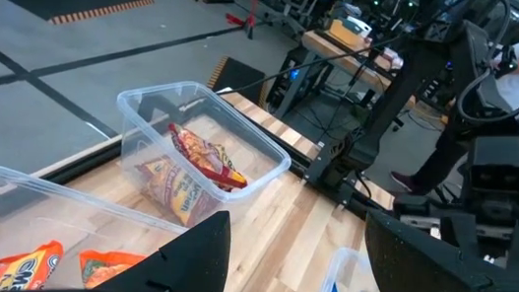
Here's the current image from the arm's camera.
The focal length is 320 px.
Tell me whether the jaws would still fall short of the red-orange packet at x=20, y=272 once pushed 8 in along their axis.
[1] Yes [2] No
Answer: [2] No
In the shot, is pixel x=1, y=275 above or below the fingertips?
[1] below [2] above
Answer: [1] below
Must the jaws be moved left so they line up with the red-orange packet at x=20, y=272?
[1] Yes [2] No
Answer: [1] Yes
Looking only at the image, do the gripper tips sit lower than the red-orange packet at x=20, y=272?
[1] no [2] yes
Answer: [1] no
